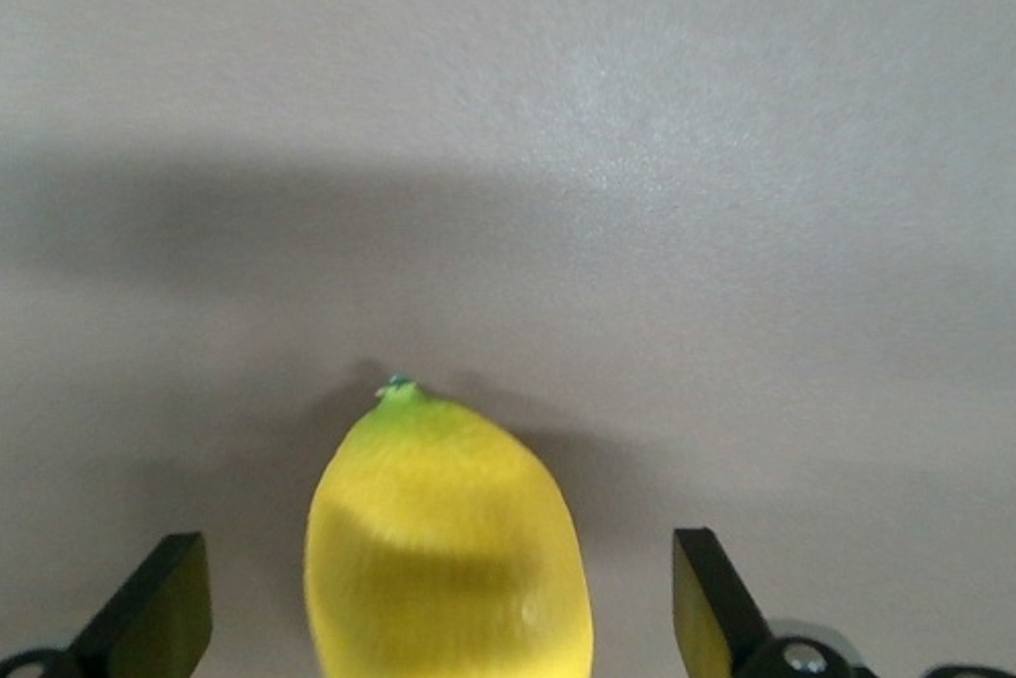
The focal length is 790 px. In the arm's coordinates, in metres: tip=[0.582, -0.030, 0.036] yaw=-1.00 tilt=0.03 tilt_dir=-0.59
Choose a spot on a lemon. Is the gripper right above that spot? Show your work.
Lemon: pixel (445, 578)
Where the gripper would land: (442, 542)
Error right in the picture ≈ 0.001 m
Error up in the picture ≈ -0.001 m
Picture right, in the arm's axes = (cos(yaw), sin(yaw)) = (cos(-1.00), sin(-1.00)) = (0.540, -0.841)
Picture up, in the arm's axes = (-sin(yaw), cos(yaw)) = (0.841, 0.540)
Move = error right × picture right + error up × picture up = 0.001 × (0.540, -0.841) + (-0.001) × (0.841, 0.540) = (0.000, -0.001) m
Target = tip + move = (0.582, -0.030) + (0.000, -0.001) = (0.582, -0.031) m
Distance to move = √(0.000² + (-0.001)²) = 0.001 m
Lined up (within 0.02 m)? 0.001 < 0.02, so yes
